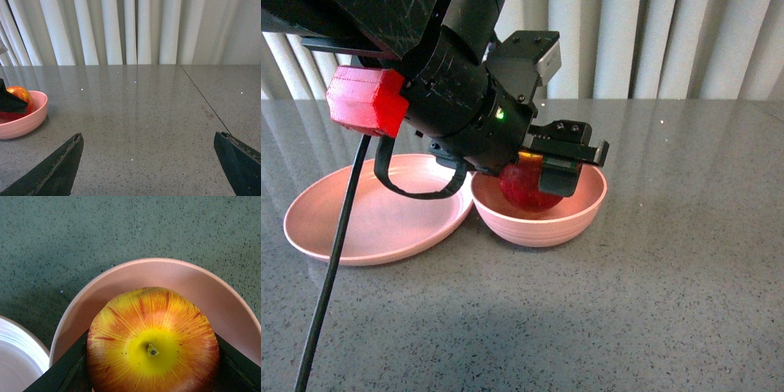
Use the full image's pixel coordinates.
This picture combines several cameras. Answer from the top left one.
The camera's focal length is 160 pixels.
Query: From the wrist camera, does the bowl at x=24, y=118 show up left or right of the gripper?
Options: right | left
Result: left
Query: remaining end effector advance to the bowl at x=24, y=118?
Options: 253 millimetres | 637 millimetres | 402 millimetres | 160 millimetres
Result: 160 millimetres
